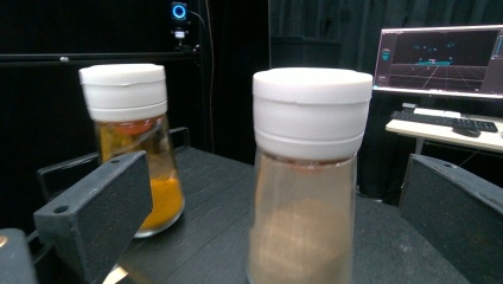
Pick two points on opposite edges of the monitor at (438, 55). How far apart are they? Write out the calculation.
True size ≈ 37.9 cm
Endpoints: (438, 27), (438, 95)
Apparent size = 95 - 27 = 68 px
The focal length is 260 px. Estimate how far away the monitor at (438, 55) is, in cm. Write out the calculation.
Distance from the camera = focal length × true size / apparent size = 260 × 37.9 / 68 = 144.9 cm
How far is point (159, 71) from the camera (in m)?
0.185
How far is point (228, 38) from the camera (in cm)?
131.2
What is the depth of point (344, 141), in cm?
11.3
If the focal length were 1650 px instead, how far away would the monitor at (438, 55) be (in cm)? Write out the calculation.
Distance from the camera = focal length × true size / apparent size = 1650 × 37.9 / 68 = 919.6 cm
